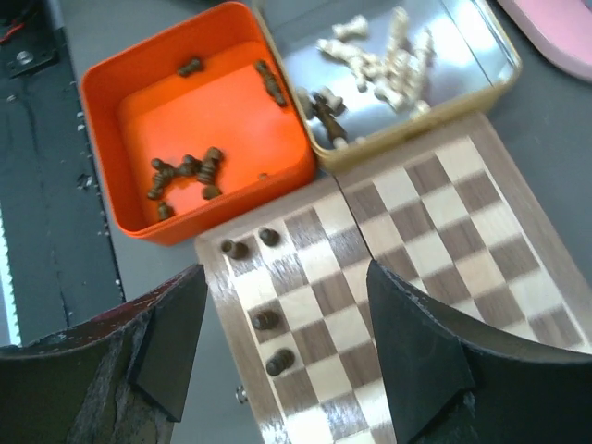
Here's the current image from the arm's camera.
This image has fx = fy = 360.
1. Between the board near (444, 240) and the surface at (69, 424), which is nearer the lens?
the surface at (69, 424)
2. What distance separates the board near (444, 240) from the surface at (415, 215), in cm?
approx. 3.1 centimetres
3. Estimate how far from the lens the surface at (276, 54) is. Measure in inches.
approx. 12.9 inches
